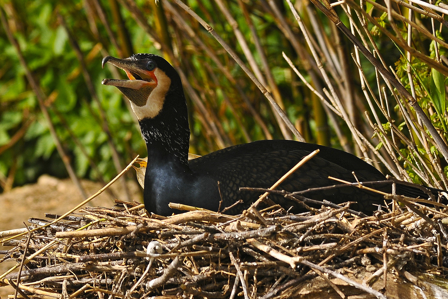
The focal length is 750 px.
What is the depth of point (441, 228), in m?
0.88
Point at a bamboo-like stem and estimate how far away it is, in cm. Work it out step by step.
Location: (98, 102)
Edges: (59, 13), (130, 200)
Apparent size = √((130 − 59)² + (200 − 13)²) = 200 px
Actual size ≈ 42.0 cm
Distance = focal length × actual size ÷ apparent size = 750 × 42.0 ÷ 200 = 157.5 cm
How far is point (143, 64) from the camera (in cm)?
107.5
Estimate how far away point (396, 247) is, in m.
0.87
